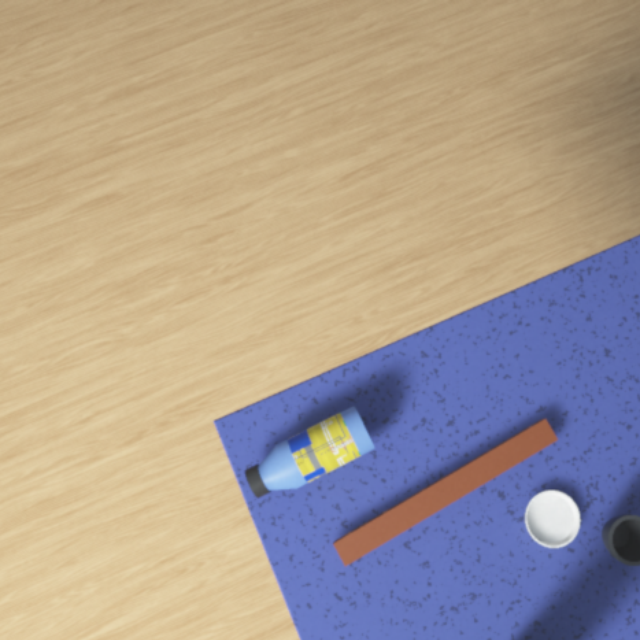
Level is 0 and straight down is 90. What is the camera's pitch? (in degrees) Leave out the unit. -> 79
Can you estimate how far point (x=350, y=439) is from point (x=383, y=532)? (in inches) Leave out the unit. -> 3.9
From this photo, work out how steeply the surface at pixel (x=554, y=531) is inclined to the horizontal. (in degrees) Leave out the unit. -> 0
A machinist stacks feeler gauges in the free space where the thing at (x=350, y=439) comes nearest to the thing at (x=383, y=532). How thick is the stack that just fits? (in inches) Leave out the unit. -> 2.3
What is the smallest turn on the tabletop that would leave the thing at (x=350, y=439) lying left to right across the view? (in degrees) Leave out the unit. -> 26
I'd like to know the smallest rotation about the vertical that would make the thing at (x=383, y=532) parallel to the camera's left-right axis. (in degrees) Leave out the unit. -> 28
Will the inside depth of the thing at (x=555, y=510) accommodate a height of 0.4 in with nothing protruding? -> no
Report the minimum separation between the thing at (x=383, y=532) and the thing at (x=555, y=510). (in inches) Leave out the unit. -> 1.4
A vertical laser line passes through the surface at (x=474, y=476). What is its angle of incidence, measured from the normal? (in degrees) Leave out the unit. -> 0
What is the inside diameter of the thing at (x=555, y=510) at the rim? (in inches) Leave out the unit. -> 2.0
